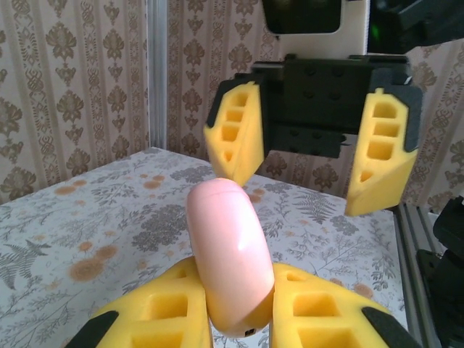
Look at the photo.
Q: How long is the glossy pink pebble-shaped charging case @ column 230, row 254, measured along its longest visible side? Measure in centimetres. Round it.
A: approx. 4cm
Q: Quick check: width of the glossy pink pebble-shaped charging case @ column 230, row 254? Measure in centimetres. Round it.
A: approx. 2cm
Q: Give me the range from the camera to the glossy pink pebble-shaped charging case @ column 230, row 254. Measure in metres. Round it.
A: approx. 0.07m
